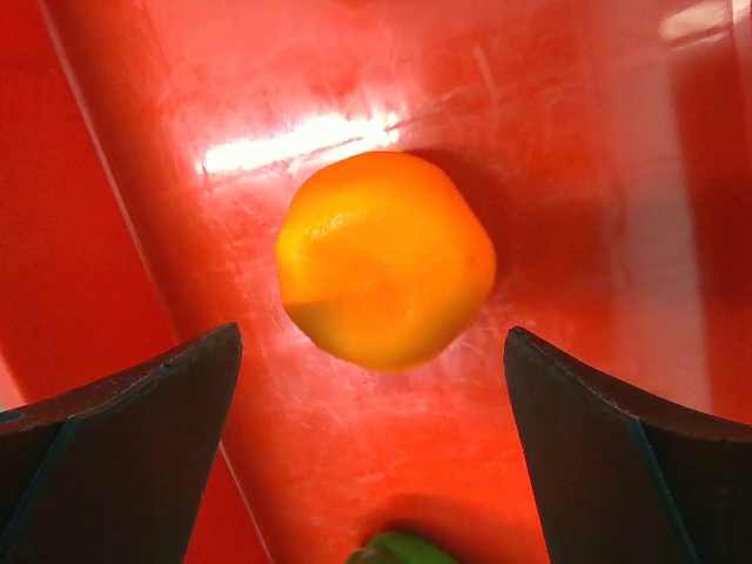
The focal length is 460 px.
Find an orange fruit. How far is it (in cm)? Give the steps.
Position in the image: (381, 259)
Edges: (306, 181), (455, 337)
Apparent size = √((455 − 306)² + (337 − 181)²) = 216 px
Actual size ≈ 6.9 cm
Depth = focal length × actual size ÷ apparent size = 460 × 6.9 ÷ 216 = 14.7 cm
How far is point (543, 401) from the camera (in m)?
0.110
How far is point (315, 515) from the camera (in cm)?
24.8
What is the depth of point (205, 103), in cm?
19.3
